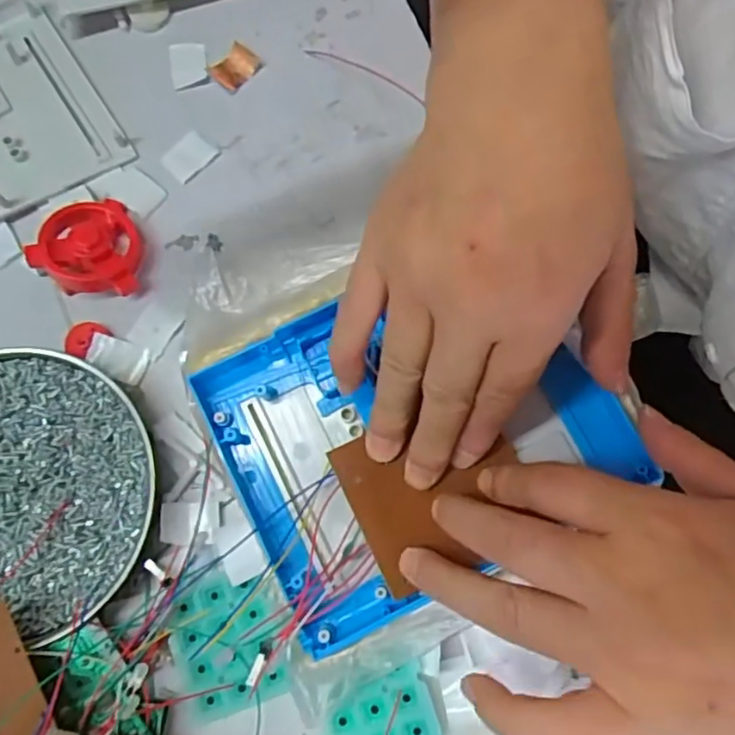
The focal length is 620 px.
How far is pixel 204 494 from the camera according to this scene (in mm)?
308

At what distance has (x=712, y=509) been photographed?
200 mm

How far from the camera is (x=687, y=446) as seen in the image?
24.4 cm

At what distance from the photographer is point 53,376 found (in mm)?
304

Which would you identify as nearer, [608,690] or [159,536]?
[608,690]

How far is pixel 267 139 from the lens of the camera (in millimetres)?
349

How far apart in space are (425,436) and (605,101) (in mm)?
133

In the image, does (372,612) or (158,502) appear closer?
(372,612)

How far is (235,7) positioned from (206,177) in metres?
0.107

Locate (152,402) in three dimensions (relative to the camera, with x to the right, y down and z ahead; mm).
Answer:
(-110, 18, 320)

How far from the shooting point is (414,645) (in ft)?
0.871

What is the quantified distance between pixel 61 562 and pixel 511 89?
11.08 inches

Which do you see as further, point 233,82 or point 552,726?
point 233,82

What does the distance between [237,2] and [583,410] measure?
302mm

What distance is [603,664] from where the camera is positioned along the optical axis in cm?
19.9

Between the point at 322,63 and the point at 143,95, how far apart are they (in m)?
0.104

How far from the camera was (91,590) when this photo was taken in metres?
0.290

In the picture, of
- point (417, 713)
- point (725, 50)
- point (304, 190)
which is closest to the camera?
point (725, 50)

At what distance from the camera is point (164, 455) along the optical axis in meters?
0.310

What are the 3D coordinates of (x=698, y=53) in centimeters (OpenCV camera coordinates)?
(13.2, -12.5, 24.9)

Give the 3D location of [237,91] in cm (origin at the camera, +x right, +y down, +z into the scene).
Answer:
(-7.3, -15.6, 35.4)

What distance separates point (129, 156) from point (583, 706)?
1.110ft

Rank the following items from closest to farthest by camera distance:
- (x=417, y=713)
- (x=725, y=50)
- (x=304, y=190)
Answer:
(x=725, y=50) < (x=417, y=713) < (x=304, y=190)
